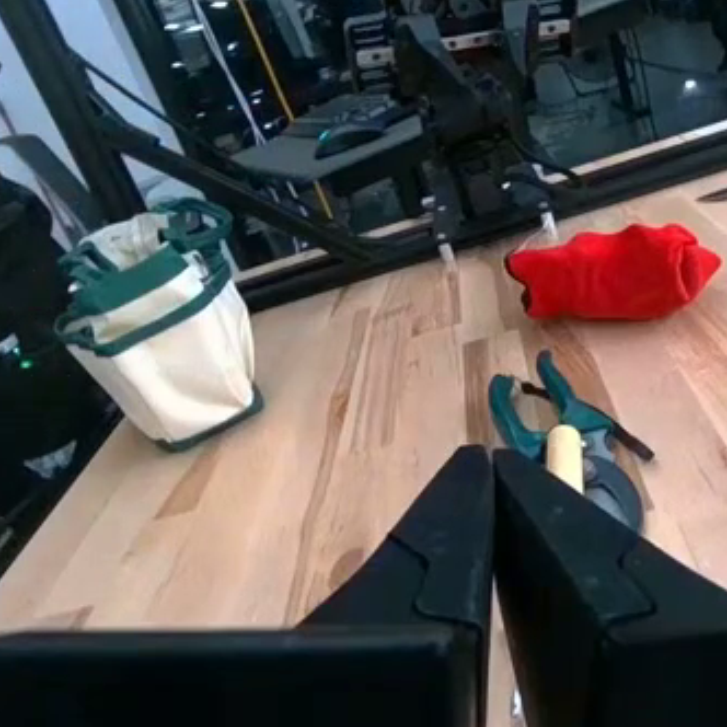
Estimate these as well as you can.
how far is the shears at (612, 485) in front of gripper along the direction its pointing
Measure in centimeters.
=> 20.2cm.
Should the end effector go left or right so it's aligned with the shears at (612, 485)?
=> Right.
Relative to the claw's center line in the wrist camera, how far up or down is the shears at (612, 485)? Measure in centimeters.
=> Down: 12.6cm.
